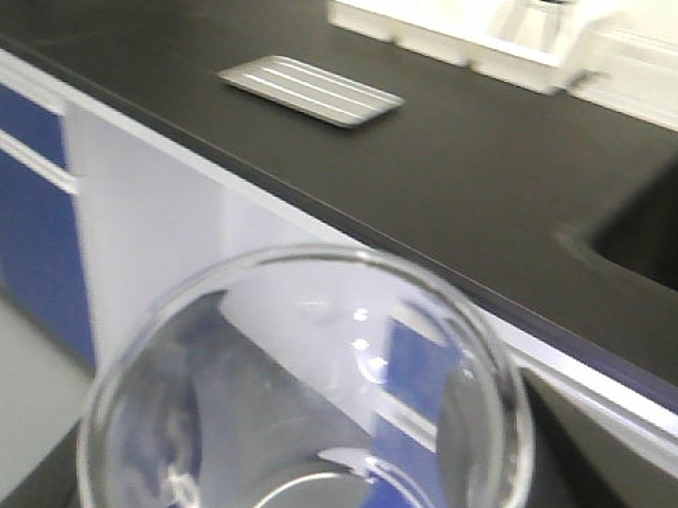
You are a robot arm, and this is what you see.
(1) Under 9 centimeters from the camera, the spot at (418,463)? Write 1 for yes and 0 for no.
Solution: 0
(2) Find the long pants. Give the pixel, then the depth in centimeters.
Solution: no long pants in this image
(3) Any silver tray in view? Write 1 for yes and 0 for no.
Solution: 1
